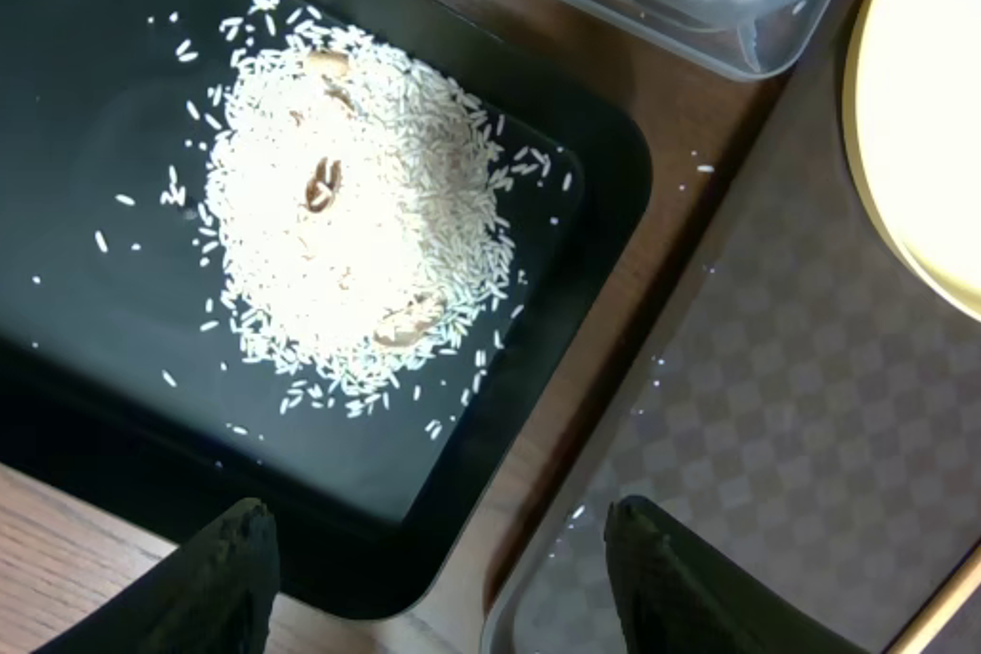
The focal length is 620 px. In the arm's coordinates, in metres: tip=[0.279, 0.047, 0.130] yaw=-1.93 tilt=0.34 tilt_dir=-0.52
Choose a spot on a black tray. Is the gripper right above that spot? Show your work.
Black tray: pixel (20, 122)
Spot straight below the gripper: (413, 358)
Error right in the image ≈ -0.138 m
Error up in the image ≈ 0.083 m
Image right, in the arm's axes = (cos(yaw), sin(yaw)) = (cos(-1.93), sin(-1.93)) = (-0.352, -0.936)
Image up, in the arm's axes = (-sin(yaw), cos(yaw)) = (0.936, -0.352)
Move = error right × image right + error up × image up = -0.138 × (-0.352, -0.936) + 0.083 × (0.936, -0.352) = (0.126, 0.100) m
Goal = tip + move = (0.279, 0.047) + (0.126, 0.100) = (0.405, 0.147) m
Distance to move = √(0.126² + 0.100²) = 0.161 m
Lined up (within 0.02 m)? 0.161 ≥ 0.02, so no
